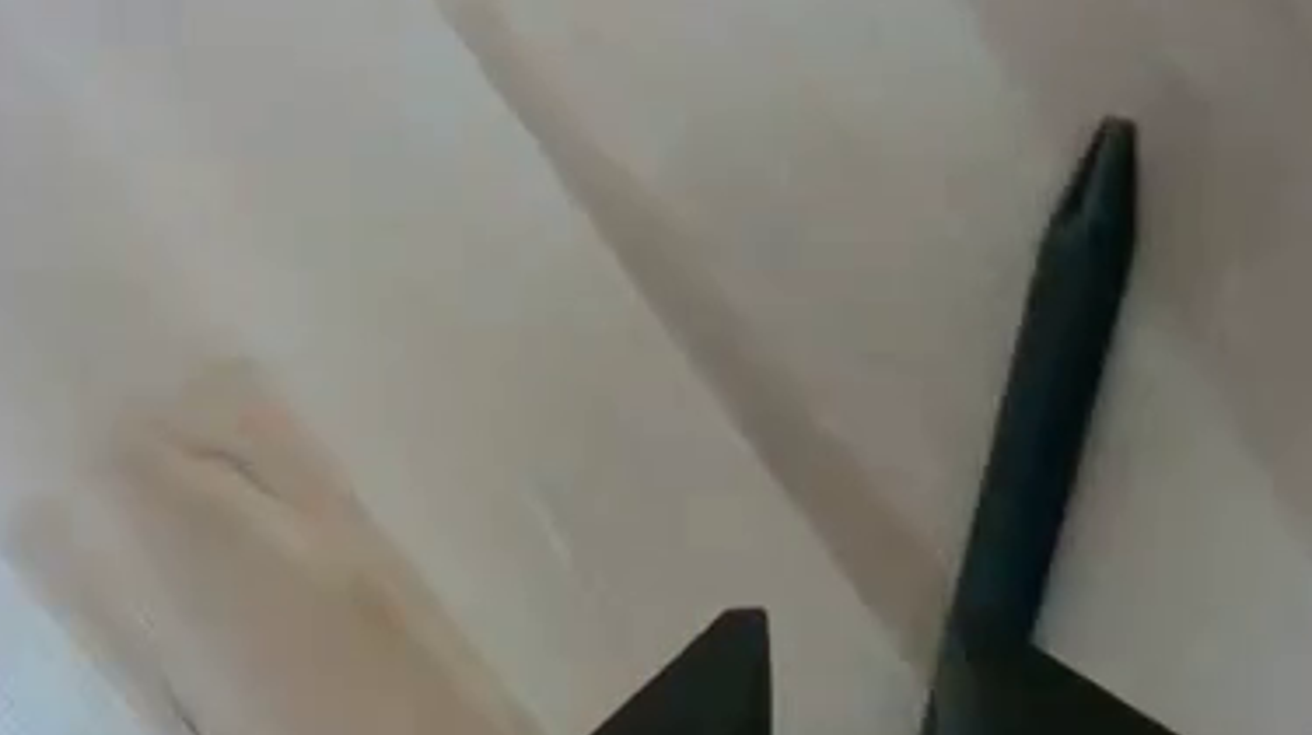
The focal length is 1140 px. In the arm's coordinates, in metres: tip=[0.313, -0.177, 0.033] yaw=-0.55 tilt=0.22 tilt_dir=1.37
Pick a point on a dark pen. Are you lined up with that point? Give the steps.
Dark pen: pixel (1026, 488)
Going straight down, the gripper lands at: (854, 584)
Offset right in the picture ≈ 0.019 m
Offset up in the picture ≈ 0.013 m
Picture right, in the arm's axes = (cos(yaw), sin(yaw)) = (cos(-0.55), sin(-0.55)) = (0.853, -0.523)
Picture up, in the arm's axes = (-sin(yaw), cos(yaw)) = (0.523, 0.853)
Move = offset right × picture right + offset up × picture up = 0.019 × (0.853, -0.523) + 0.013 × (0.523, 0.853) = (0.023, 0.001) m
New position = tip + move = (0.313, -0.177) + (0.023, 0.001) = (0.336, -0.176) m
Distance to move = √(0.023² + 0.001²) = 0.023 m
Lined up (within 0.02 m)? 0.023 ≥ 0.02, so no
